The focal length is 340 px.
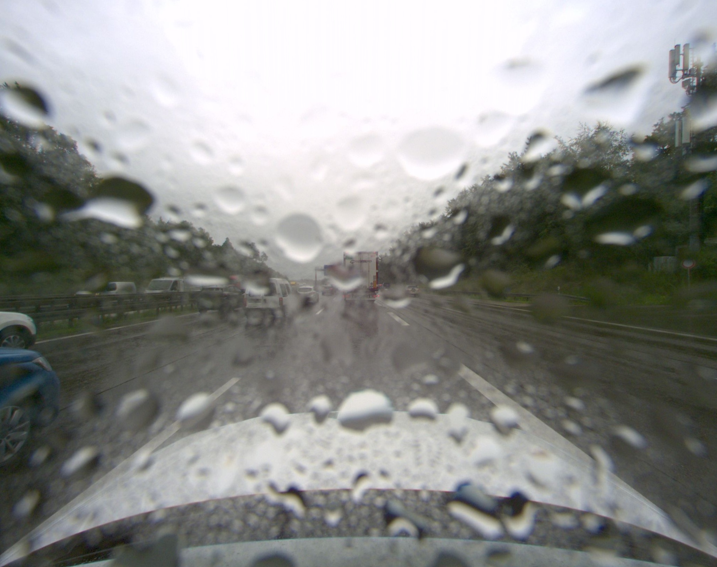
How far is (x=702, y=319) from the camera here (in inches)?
792

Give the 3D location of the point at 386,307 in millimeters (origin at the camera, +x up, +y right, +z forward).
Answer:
(-1739, 2011, 25435)

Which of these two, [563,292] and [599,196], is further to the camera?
[563,292]

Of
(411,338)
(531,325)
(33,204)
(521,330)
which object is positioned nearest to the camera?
(411,338)

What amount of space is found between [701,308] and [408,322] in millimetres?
19210

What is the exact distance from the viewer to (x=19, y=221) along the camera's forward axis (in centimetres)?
4058

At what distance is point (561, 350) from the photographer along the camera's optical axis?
25.4ft

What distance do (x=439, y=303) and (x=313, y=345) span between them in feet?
63.3

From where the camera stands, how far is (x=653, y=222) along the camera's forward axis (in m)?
34.9

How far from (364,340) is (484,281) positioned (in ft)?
80.4

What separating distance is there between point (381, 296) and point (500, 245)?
32.6 metres

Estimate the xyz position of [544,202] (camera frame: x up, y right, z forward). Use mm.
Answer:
(8404, 19510, 36303)

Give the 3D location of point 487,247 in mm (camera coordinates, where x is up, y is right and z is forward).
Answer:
(5670, 20623, 55124)

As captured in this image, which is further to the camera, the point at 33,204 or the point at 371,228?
the point at 33,204

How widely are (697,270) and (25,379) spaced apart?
104ft

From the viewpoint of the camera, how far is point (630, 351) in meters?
7.49

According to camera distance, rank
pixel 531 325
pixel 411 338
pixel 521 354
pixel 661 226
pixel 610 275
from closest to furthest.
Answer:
pixel 521 354, pixel 411 338, pixel 531 325, pixel 610 275, pixel 661 226

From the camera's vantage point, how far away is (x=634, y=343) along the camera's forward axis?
8.43 metres

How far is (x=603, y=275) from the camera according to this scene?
25992 mm

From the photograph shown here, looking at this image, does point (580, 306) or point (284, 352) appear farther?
point (580, 306)

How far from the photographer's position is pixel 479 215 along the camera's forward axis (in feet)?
183

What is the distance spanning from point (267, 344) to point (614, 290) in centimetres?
2407

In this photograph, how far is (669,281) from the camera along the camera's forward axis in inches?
904
